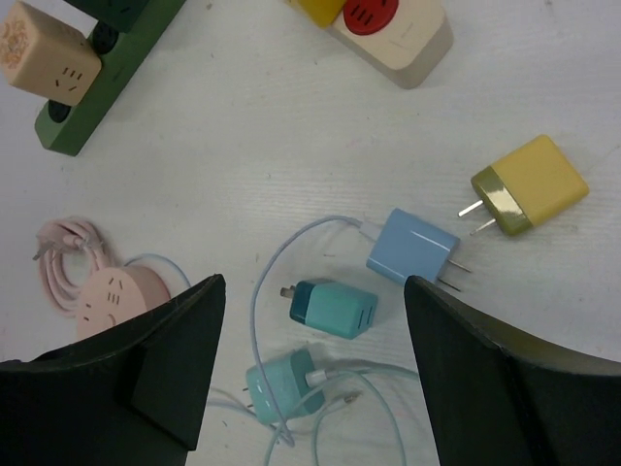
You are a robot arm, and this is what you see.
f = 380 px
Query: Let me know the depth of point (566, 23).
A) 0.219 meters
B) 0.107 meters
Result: A)
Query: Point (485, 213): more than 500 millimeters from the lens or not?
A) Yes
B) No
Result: B)
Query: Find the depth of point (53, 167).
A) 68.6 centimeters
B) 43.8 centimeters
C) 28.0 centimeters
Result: B)
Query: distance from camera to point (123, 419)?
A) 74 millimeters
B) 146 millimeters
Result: A)
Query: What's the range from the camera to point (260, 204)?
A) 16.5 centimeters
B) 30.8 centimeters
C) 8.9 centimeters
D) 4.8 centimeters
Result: B)
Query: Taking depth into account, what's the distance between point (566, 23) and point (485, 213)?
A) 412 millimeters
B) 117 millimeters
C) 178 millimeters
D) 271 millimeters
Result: B)
